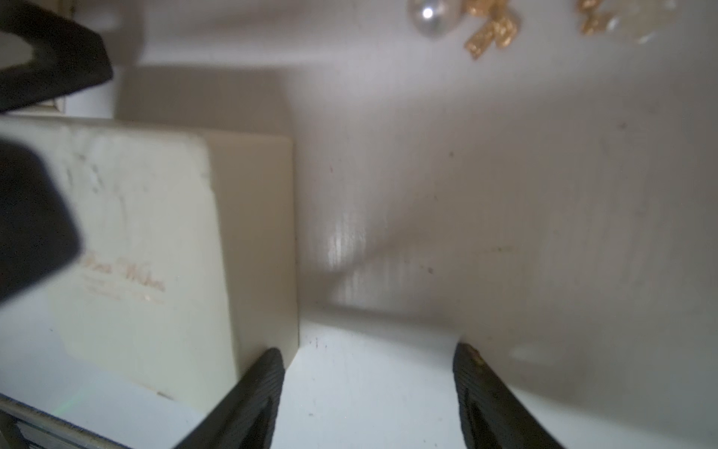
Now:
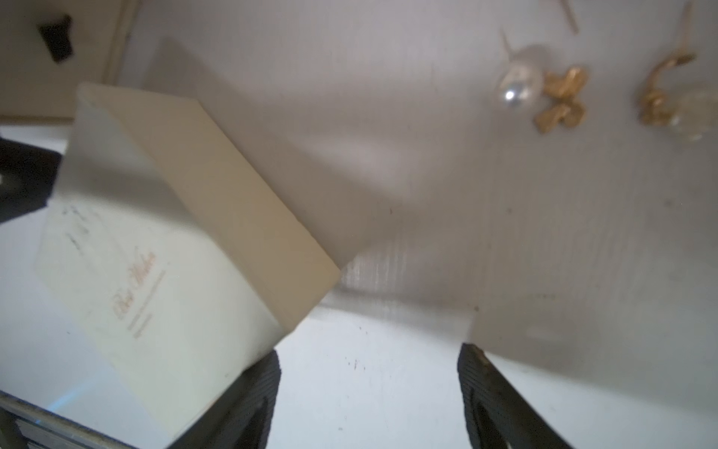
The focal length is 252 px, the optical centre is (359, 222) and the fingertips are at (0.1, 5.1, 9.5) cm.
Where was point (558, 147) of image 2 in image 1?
[494, 73]
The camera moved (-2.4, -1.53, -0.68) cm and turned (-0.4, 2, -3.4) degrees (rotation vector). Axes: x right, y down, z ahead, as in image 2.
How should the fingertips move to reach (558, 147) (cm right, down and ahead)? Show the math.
In image 1: (494, 73)
Lens distortion: small
With the camera's turn undone = (494, 73) rotated by (0.4, -2, 3.4) degrees = (492, 81)
Shift in x = 492 - 558 = -66 px
Pixels from centre = 492 - 359 = 133 px
Depth = (focal length * move right - pixels from centre * move ahead) / shift = (252 * (-2.4) - 133 * (-0.68)) / (-66) = (-604.8 - (-90.44)) / (-66) = -514.36 / (-66) = 7.8 cm
Right of the camera = (x - centre x) * depth / focal length = (558 - 359) * 7.8 / 252 = 6.2 cm
Down from the camera = (y - centre y) * depth / focal length = (147 - 222) * 7.8 / 252 = -2.3 cm
From the fingertips = (right, down, depth) - fingertips = (6.2, -2.3, 7.8) - (0.1, 5.1, 9.5) = (6.1, -7.4, -1.7) cm
Between the fingers? no
